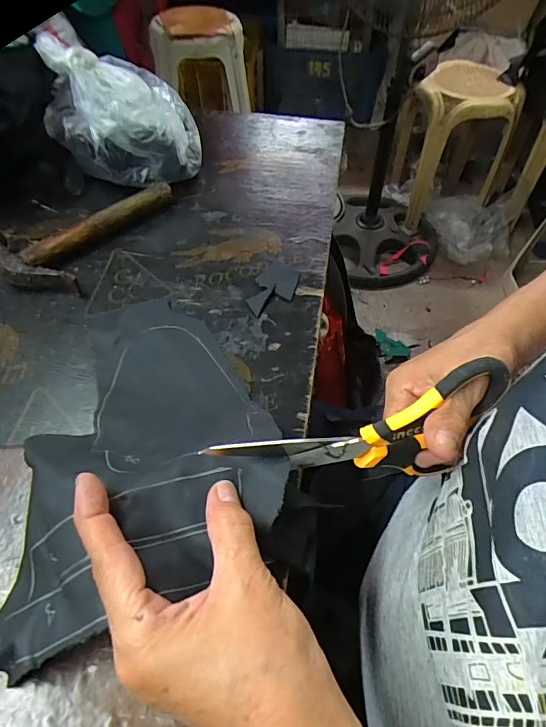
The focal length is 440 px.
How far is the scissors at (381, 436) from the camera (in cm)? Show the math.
Edge pixels: (208, 455), (498, 360)
Real size across the line of sight ≈ 18.7 cm
Size in the image = √((498 − 208)² + (455 − 360)²) = 305 px
Distance from the camera = focal length × real size / size in the image = 440 × 18.7 / 305 = 27.0 cm
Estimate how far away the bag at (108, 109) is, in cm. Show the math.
Edge pixels: (36, 36), (198, 172)
Real size across the line of sight ≈ 23.9 cm
Size in the image = √((198 − 36)² + (172 − 36)²) = 212 px
Distance from the camera = focal length × real size / size in the image = 440 × 23.9 / 212 = 49.6 cm
